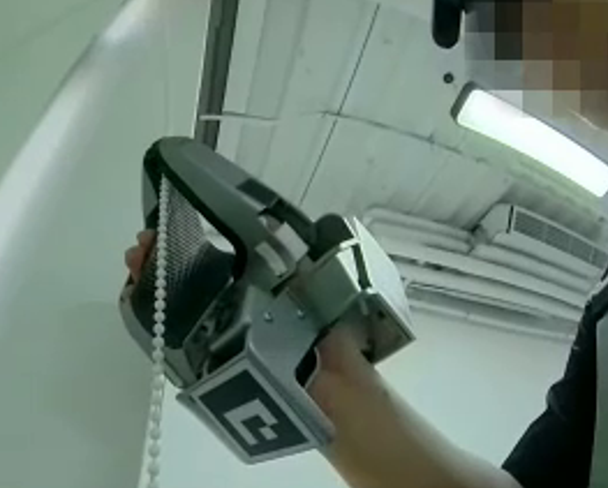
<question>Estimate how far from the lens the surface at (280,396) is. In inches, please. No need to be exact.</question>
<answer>5</answer>
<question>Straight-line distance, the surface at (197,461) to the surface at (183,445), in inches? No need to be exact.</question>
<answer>4</answer>
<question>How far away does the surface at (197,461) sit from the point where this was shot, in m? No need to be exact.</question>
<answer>1.26</answer>
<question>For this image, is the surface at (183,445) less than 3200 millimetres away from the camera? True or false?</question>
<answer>true</answer>
